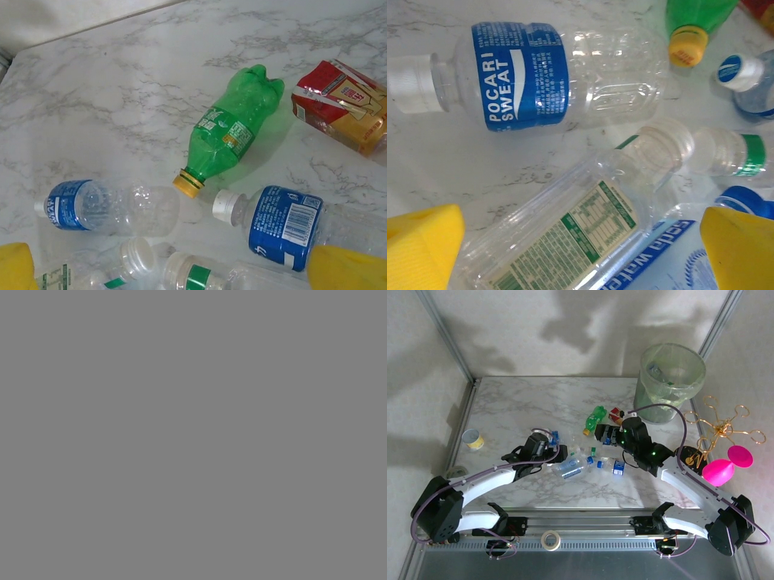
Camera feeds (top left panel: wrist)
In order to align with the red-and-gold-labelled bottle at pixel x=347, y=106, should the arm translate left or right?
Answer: Should be right.
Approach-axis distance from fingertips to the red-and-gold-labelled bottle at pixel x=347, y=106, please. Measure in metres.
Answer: 0.170 m forward.
